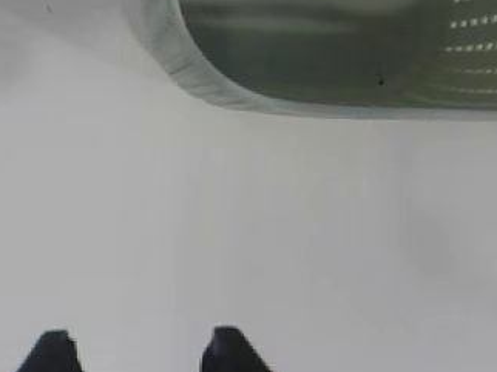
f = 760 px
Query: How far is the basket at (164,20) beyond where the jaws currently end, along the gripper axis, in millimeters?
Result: To be level with the basket at (164,20), the gripper must still advance 131 millimetres.
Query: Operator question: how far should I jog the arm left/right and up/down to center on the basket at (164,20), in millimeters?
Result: To aim the arm at the basket at (164,20), jog it 11 millimetres right and 26 millimetres up.
